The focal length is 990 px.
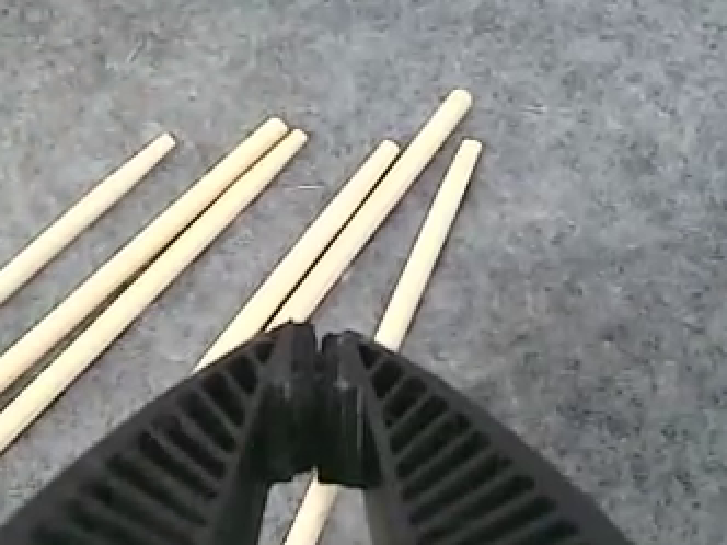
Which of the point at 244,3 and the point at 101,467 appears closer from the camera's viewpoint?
the point at 101,467

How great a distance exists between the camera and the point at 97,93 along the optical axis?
0.24 metres

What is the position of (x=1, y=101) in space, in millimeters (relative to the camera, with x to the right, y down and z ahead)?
(-90, -43, 246)

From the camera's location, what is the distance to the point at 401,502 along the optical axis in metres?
0.10

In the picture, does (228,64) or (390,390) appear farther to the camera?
(228,64)

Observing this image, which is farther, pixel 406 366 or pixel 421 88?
pixel 421 88

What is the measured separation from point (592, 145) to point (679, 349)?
0.05 meters

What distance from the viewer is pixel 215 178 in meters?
0.23

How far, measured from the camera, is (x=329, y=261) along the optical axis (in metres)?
0.21

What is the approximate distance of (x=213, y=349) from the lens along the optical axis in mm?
212

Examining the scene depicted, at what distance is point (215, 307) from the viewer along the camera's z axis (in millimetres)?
217

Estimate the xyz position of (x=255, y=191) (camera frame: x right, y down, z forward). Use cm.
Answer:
(-2.5, -1.8, 22.5)

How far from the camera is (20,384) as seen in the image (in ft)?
0.71

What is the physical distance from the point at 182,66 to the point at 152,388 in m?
0.08

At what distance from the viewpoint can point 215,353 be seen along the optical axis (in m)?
0.21

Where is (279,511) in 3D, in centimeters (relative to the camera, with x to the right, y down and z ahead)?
(-1.6, 4.6, 19.8)

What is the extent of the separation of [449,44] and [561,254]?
0.196 feet

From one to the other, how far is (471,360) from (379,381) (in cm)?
8.3

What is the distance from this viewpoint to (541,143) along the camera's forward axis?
22.1cm

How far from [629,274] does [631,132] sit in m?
0.03

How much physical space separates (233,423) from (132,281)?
0.376ft
